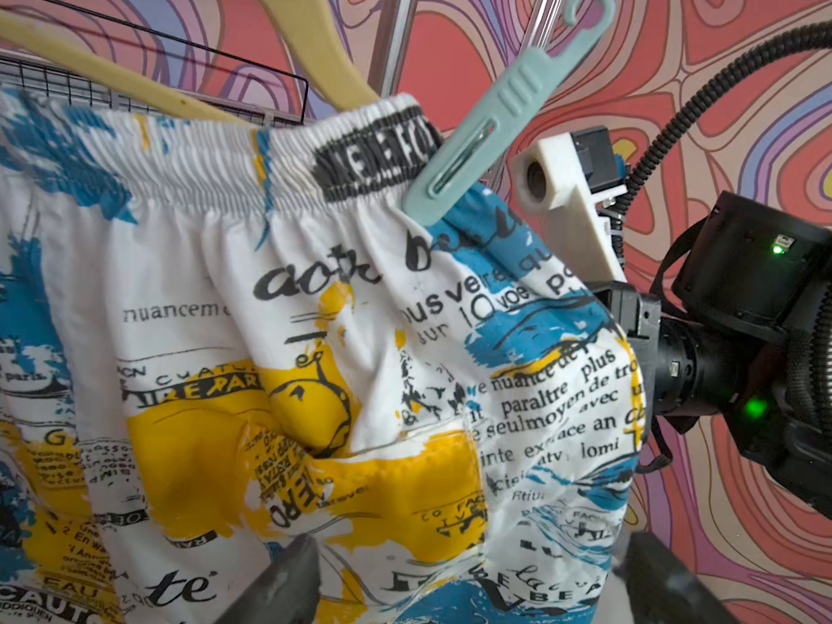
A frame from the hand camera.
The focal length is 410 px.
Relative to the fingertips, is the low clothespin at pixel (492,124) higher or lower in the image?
higher
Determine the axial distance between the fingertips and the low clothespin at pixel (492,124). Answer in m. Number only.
0.055
